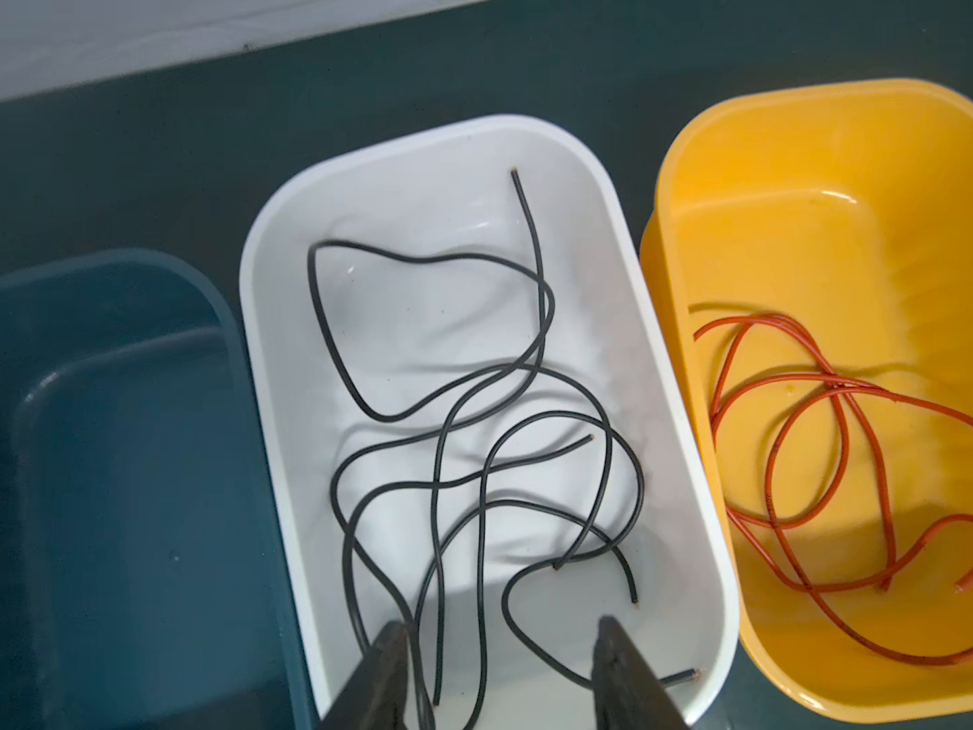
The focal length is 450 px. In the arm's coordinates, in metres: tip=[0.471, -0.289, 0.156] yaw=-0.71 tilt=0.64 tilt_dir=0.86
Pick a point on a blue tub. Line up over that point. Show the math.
Blue tub: at (80, 657)
Where the gripper would land: (492, 547)
Error right in the picture ≈ -0.207 m
Error up in the picture ≈ -0.050 m
Picture right, in the arm's axes = (cos(yaw), sin(yaw)) = (cos(-0.71), sin(-0.71)) = (0.758, -0.652)
Picture up, in the arm's axes = (-sin(yaw), cos(yaw)) = (0.652, 0.758)
Move = error right × picture right + error up × picture up = -0.207 × (0.758, -0.652) + (-0.050) × (0.652, 0.758) = (-0.190, 0.097) m
New position = tip + move = (0.471, -0.289) + (-0.190, 0.097) = (0.281, -0.192) m
Length of the move = √((-0.190)² + 0.097²) = 0.213 m
Already lined up (within 0.02 m)? 0.213 ≥ 0.02, so no
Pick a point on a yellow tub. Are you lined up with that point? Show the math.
Yellow tub: at (846, 209)
Where the gripper would land: (492, 547)
Error right in the picture ≈ 0.202 m
Error up in the picture ≈ 0.171 m
Picture right, in the arm's axes = (cos(yaw), sin(yaw)) = (cos(-0.71), sin(-0.71)) = (0.758, -0.652)
Picture up, in the arm's axes = (-sin(yaw), cos(yaw)) = (0.652, 0.758)
Move = error right × picture right + error up × picture up = 0.202 × (0.758, -0.652) + 0.171 × (0.652, 0.758) = (0.265, -0.002) m
New position = tip + move = (0.471, -0.289) + (0.265, -0.002) = (0.736, -0.291) m
Length of the move = √(0.265² + (-0.002)²) = 0.265 m
Lined up (within 0.02 m)? 0.265 ≥ 0.02, so no
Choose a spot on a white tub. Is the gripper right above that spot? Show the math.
White tub: at (422, 192)
Where the gripper would land: (492, 547)
Error right in the picture ≈ -0.034 m
Error up in the picture ≈ 0.162 m
Picture right, in the arm's axes = (cos(yaw), sin(yaw)) = (cos(-0.71), sin(-0.71)) = (0.758, -0.652)
Picture up, in the arm's axes = (-sin(yaw), cos(yaw)) = (0.652, 0.758)
Move = error right × picture right + error up × picture up = -0.034 × (0.758, -0.652) + 0.162 × (0.652, 0.758) = (0.080, 0.145) m
New position = tip + move = (0.471, -0.289) + (0.080, 0.145) = (0.551, -0.144) m
Length of the move = √(0.080² + 0.145²) = 0.166 m
Lined up (within 0.02 m)? 0.166 ≥ 0.02, so no
